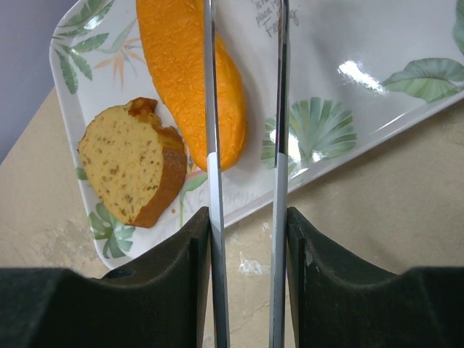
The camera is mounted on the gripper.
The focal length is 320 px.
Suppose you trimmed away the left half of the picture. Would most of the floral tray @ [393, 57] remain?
yes
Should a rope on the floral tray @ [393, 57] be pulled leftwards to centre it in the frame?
yes
